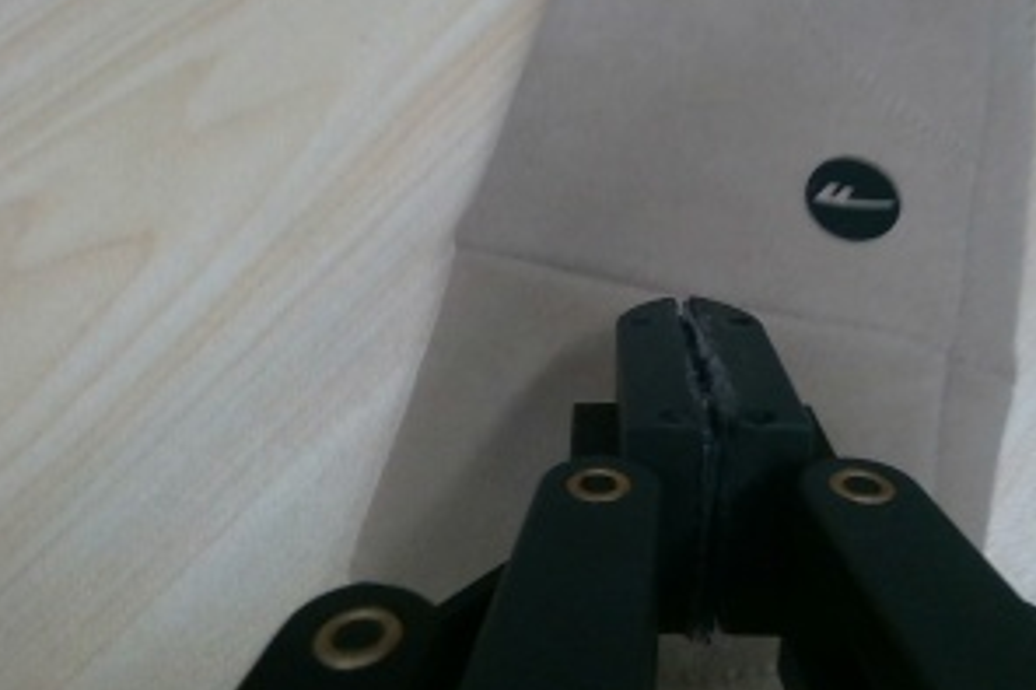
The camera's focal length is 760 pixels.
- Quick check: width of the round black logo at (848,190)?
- Approximately 0.6 inches.
